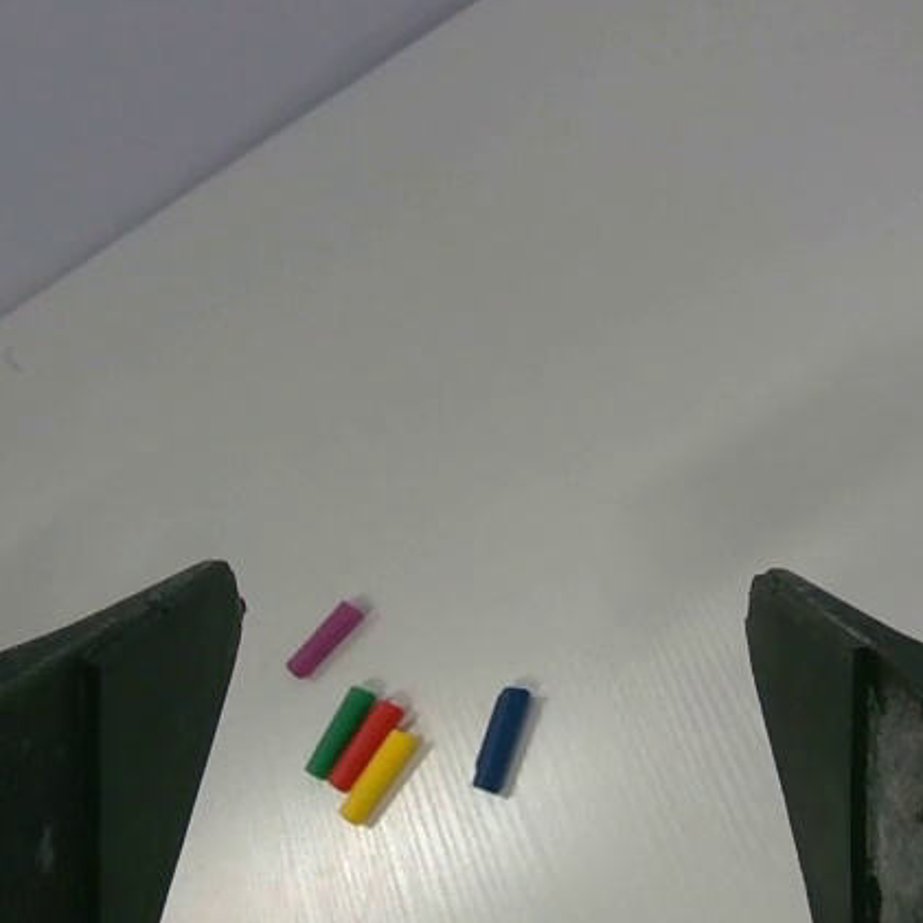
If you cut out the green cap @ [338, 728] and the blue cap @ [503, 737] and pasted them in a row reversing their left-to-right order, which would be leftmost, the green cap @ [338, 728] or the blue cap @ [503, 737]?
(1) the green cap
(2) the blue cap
(2)
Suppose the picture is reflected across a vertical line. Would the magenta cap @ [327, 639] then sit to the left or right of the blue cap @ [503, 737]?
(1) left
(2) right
(2)
